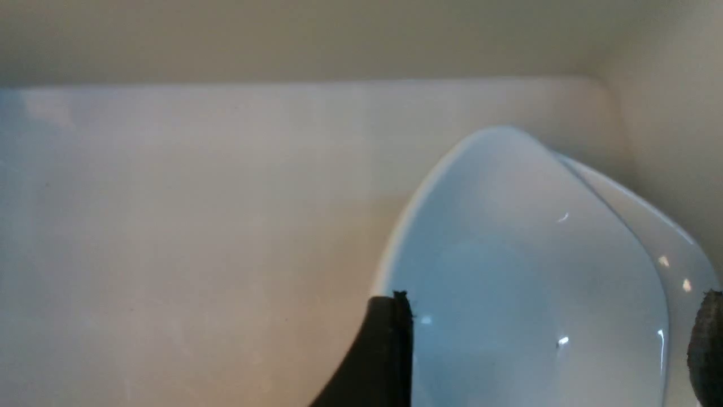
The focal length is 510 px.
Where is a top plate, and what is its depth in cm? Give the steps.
Location: (525, 272)
Endpoints: (387, 267), (655, 267)
Size in pixels = 655 - 387 = 268 px
Physical size ≈ 10.8 cm
Depth = focal length × physical size / size in pixels = 510 × 10.8 / 268 = 20.6 cm
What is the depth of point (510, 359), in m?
0.21
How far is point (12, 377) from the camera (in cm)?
20.0
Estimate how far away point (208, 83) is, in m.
0.25
